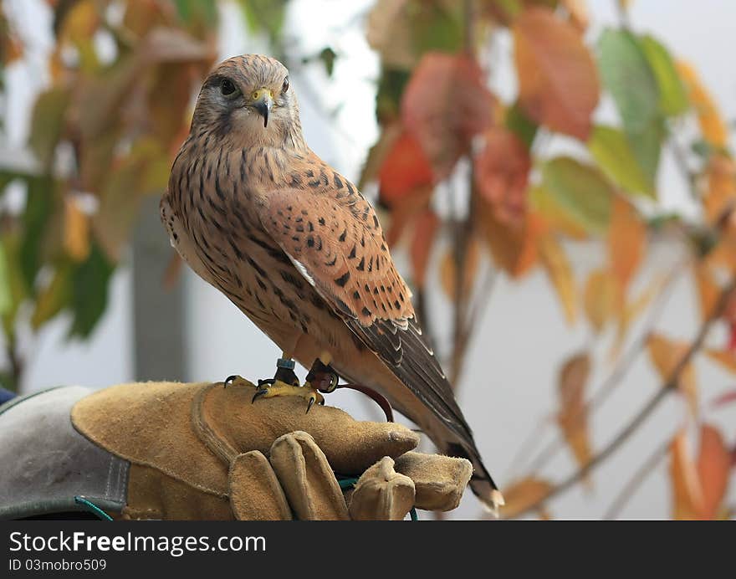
From this photo, how wide is the kestrel?
[A] 2.8 inches [B] 4.0 inches

B

The leather falconry glove is how far from the camera?
[A] 29.7 inches [B] 13.7 inches

A

Longest visible extent of the kestrel?
[A] 12.1 inches [B] 8.1 inches

A

